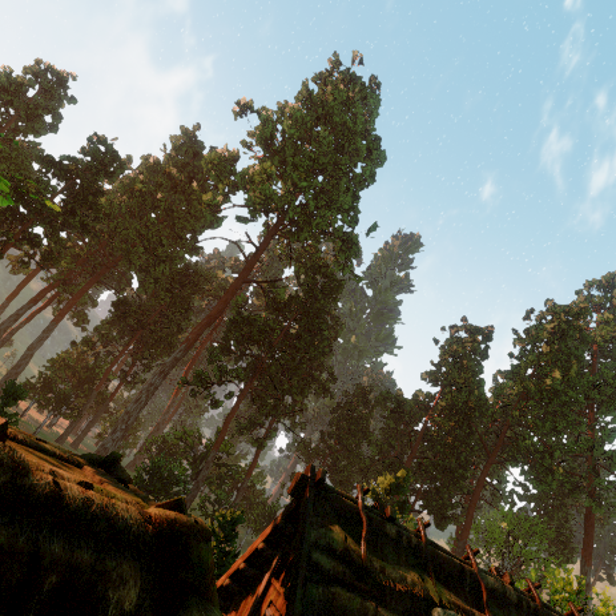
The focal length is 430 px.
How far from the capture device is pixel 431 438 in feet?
153

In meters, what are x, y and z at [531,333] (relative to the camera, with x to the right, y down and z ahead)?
(28.35, 3.28, 52.69)

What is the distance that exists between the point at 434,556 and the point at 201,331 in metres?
35.5

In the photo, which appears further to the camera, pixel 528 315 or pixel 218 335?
pixel 218 335

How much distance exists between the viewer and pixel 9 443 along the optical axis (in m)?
4.96

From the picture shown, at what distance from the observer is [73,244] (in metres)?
52.1

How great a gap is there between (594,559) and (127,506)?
85.8 m

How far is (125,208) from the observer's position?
4788cm

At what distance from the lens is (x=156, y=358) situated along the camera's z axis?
5012cm

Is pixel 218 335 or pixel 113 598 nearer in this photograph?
pixel 113 598

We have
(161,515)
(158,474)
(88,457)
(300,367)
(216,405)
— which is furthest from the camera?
(300,367)

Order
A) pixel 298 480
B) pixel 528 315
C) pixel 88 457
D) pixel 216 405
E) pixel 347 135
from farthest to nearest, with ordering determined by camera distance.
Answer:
1. pixel 528 315
2. pixel 347 135
3. pixel 216 405
4. pixel 298 480
5. pixel 88 457

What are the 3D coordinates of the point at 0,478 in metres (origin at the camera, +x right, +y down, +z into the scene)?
(-2.65, 1.48, 3.67)

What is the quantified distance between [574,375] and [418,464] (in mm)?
20094

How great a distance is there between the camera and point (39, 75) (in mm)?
47326

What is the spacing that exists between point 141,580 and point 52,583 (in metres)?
1.07

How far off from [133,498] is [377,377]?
69001 mm

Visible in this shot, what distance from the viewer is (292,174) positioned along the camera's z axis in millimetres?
41969

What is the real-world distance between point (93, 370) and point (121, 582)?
1981 inches

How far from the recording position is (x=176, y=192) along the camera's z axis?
166ft

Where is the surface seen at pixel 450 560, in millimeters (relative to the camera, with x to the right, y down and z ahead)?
(3596, 6387, 10061)

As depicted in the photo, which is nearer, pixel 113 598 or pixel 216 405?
pixel 113 598

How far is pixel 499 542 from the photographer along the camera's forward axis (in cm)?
4502
